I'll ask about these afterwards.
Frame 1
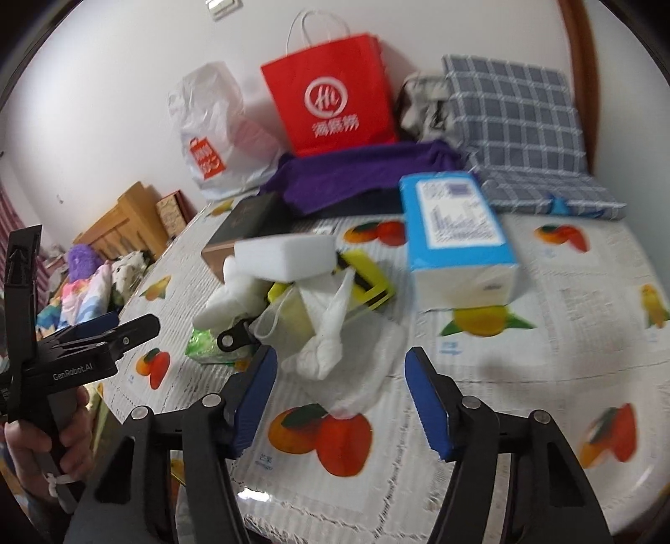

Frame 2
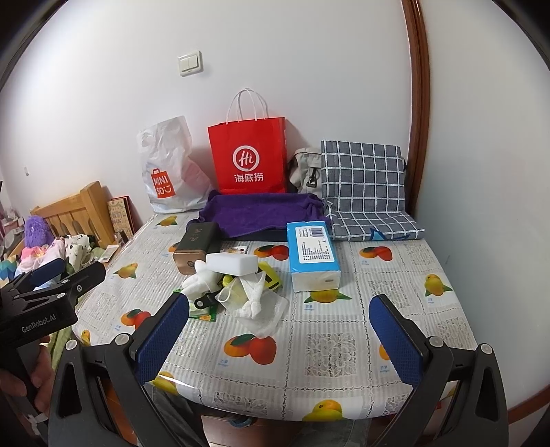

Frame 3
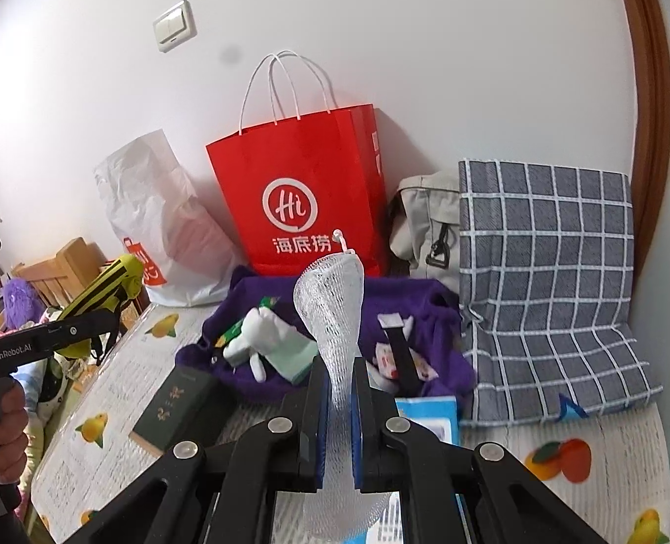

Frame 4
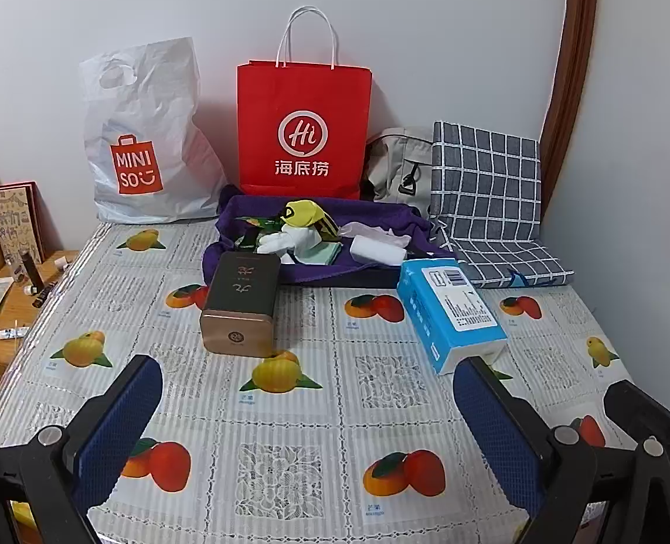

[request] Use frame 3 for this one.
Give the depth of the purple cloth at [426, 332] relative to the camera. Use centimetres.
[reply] 36.3 cm
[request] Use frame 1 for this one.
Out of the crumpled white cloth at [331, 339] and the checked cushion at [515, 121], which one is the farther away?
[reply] the checked cushion
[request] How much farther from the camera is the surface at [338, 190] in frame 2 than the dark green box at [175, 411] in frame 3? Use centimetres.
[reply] 30.7 cm
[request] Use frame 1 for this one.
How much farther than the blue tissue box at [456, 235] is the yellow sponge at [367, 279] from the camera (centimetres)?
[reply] 4.4 cm
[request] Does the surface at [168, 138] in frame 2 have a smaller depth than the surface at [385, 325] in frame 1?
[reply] no
